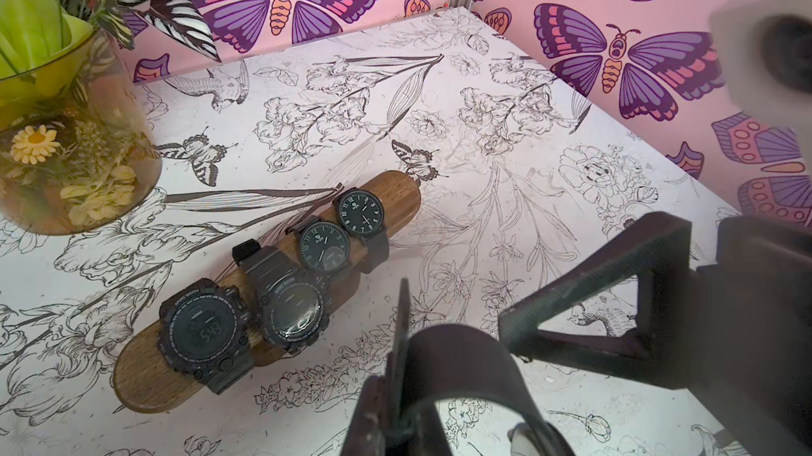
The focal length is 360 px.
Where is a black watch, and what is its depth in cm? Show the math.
Location: (291, 289)
Edge pixels: (258, 302), (327, 276)
Span in the image = √((327 − 258)² + (302 − 276)²) = 74 px
Real span ≈ 4.8 cm
Distance = focal length × real span / span in the image = 360 × 4.8 / 74 = 23.4 cm
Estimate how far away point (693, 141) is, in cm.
55.4
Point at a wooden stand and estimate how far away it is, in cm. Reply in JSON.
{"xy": [154, 388], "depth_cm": 21.8}
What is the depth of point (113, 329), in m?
0.310
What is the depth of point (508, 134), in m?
0.540
